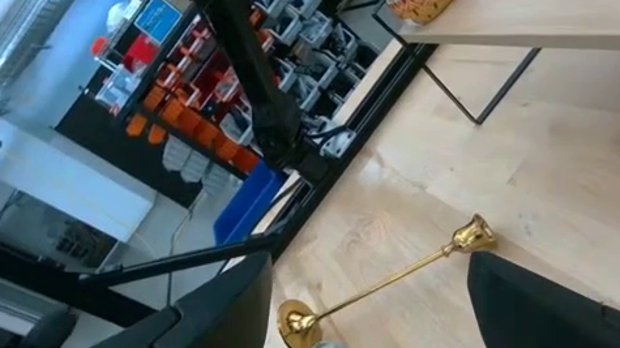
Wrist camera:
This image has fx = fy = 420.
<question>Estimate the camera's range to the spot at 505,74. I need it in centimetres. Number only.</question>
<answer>50.1</answer>
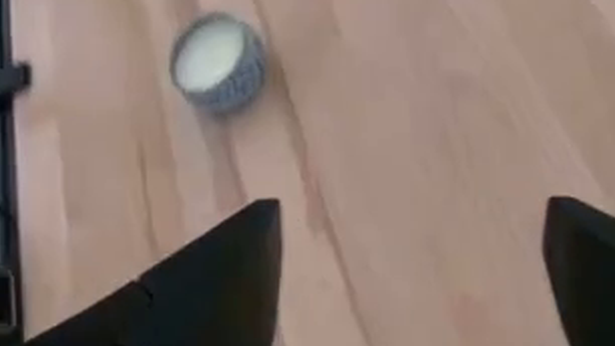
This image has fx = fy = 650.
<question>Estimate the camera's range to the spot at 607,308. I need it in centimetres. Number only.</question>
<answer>8.3</answer>
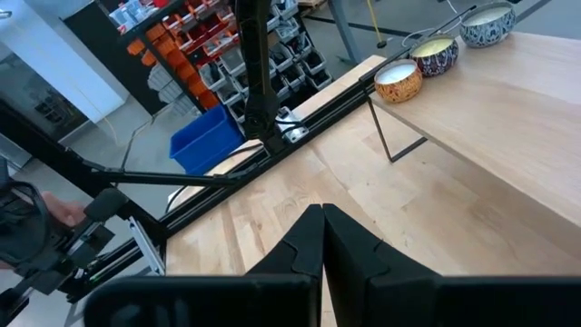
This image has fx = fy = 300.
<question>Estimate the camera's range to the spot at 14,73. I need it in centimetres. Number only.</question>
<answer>409.6</answer>
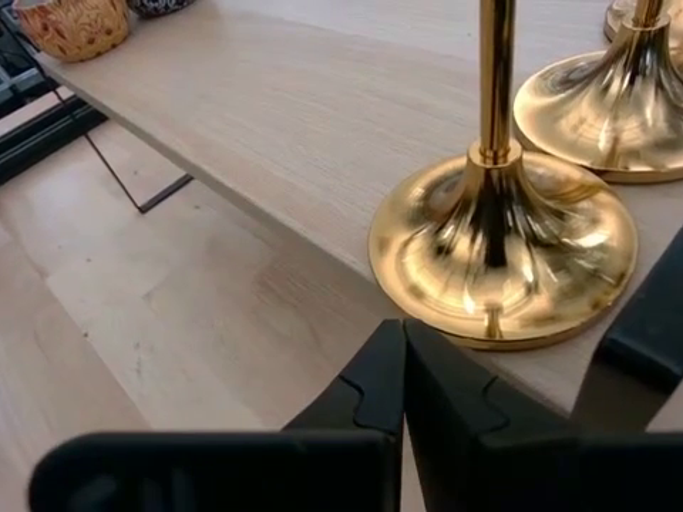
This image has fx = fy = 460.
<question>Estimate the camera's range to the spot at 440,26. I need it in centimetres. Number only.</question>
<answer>21.8</answer>
